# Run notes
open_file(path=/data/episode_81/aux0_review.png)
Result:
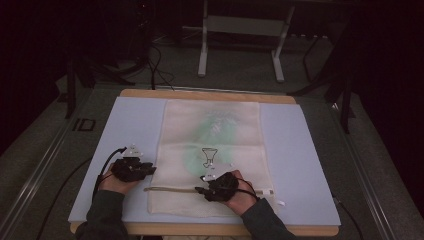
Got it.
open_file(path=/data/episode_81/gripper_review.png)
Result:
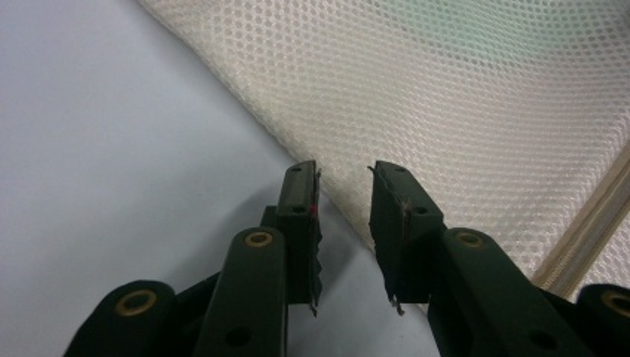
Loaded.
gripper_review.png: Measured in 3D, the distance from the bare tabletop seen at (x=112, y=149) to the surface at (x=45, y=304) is 5.6 centimetres.
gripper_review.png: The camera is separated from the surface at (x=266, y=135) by 13.2 centimetres.
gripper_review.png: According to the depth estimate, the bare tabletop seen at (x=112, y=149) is 12.2 centimetres from the camera.
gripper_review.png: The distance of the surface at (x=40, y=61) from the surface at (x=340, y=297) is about 15.4 centimetres.
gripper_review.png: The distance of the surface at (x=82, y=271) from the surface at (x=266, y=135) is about 7.9 centimetres.
